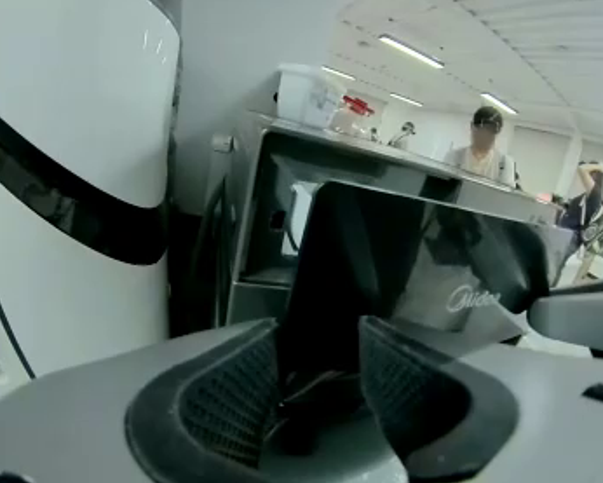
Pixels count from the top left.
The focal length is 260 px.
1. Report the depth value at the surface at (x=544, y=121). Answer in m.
The camera is 4.06m from the surface at (x=544, y=121).
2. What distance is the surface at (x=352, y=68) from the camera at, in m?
4.38m, roughly.
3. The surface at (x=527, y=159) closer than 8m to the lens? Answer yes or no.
yes
